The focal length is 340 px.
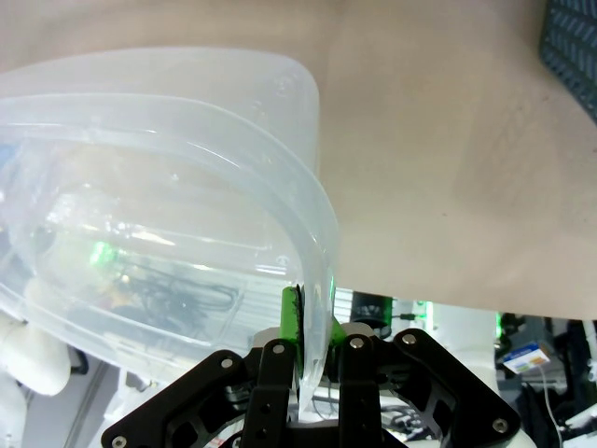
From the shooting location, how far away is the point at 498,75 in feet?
0.684

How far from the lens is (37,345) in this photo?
1.509ft

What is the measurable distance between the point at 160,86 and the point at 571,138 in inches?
14.08

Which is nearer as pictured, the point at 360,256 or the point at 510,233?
the point at 510,233

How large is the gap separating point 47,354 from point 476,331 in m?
0.755

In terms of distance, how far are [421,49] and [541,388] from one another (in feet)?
8.380

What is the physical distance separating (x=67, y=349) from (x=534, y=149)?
77.6cm

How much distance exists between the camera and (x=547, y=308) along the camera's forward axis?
380 millimetres

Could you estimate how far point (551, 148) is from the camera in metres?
0.234

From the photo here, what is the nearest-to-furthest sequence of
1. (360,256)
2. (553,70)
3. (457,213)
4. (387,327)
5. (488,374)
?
(553,70), (457,213), (360,256), (488,374), (387,327)

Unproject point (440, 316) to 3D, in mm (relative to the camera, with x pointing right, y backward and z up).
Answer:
(243, -535, -147)

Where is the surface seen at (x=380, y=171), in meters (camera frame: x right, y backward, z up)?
(0.073, -0.297, 0.054)

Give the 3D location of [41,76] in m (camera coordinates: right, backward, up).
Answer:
(-0.274, -0.257, 0.165)

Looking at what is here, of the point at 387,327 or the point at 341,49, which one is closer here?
the point at 341,49

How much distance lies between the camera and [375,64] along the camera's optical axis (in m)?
0.230

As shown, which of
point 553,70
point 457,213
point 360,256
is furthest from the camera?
point 360,256

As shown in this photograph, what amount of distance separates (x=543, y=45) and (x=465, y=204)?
0.169 meters

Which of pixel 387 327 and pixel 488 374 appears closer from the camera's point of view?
pixel 488 374

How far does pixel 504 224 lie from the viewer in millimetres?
304

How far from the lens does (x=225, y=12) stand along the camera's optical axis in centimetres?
21.9

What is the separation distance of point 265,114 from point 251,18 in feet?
0.257

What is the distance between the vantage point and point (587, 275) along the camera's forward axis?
32.3 cm

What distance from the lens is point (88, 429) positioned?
7.192 feet
